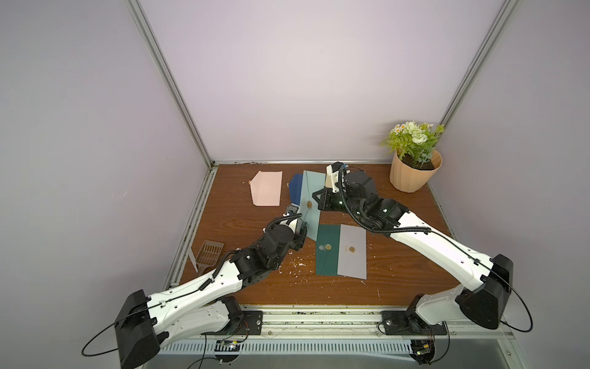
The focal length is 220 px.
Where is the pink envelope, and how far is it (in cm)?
(266, 186), 112.9 cm
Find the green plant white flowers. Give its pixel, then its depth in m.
(414, 140), 0.899 m
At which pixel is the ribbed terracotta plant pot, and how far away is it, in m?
(406, 178), 1.009 m
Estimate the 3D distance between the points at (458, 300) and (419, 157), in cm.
68.7
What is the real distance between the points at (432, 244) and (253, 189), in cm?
81.8
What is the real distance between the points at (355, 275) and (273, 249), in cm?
45.2
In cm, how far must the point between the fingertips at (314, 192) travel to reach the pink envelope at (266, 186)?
45.7
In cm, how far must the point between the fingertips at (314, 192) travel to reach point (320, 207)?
10.2
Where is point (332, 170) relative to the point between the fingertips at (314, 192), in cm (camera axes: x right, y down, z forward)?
5.1, -6.9, -6.0
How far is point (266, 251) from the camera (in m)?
0.56
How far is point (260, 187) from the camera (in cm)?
113.2
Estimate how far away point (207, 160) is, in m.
1.23
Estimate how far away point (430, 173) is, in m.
0.98
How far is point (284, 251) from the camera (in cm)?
56.7
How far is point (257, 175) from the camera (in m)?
1.16
